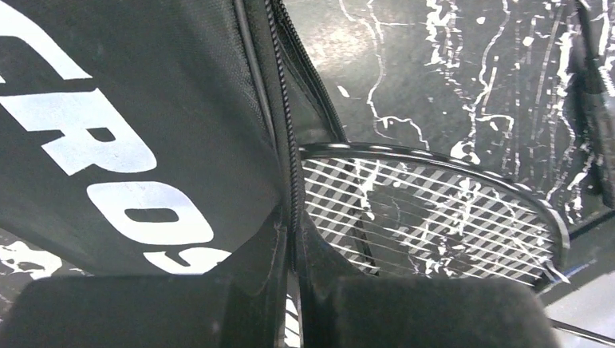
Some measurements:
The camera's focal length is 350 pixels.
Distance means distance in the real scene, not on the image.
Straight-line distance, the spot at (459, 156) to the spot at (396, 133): 6.9 cm.
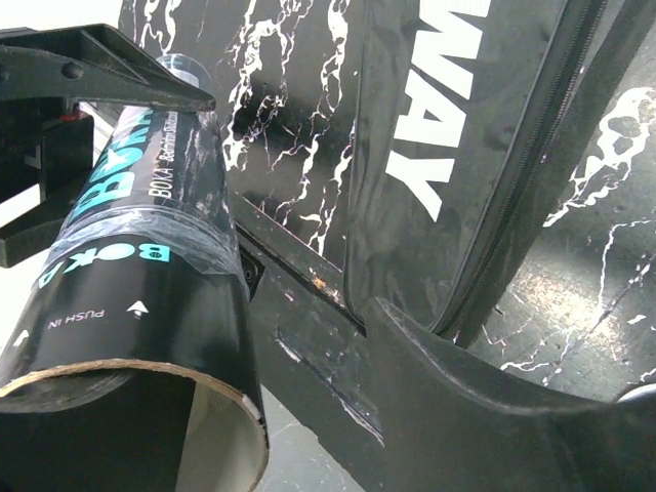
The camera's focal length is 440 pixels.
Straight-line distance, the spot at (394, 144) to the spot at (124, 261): 26.8 cm.
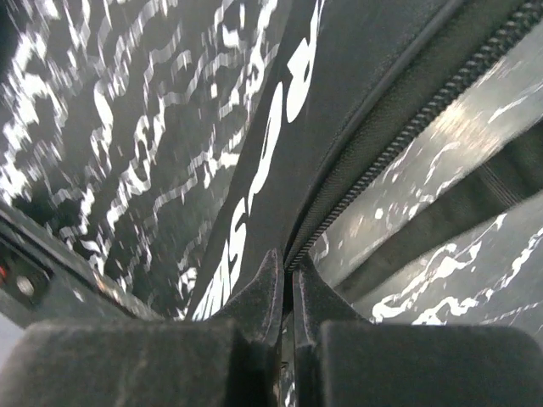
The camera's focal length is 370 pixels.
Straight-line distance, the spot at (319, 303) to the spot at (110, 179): 36.7 cm.
